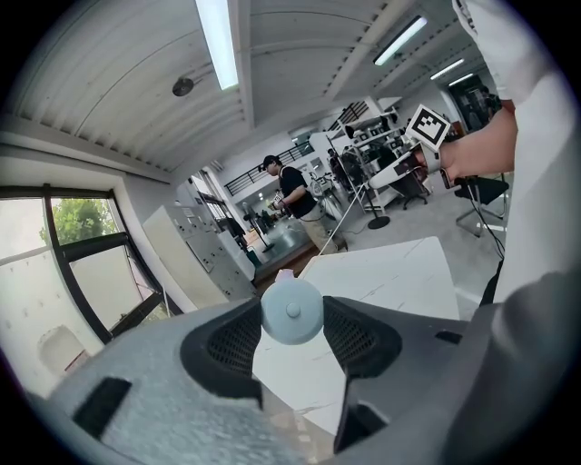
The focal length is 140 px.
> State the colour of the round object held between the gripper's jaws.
The round object is pale blue.
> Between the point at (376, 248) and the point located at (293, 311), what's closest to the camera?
The point located at (293, 311)
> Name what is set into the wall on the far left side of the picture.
It is a dark-framed window.
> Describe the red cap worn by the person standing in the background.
The cap is black, not red.
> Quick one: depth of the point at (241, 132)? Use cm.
222 cm
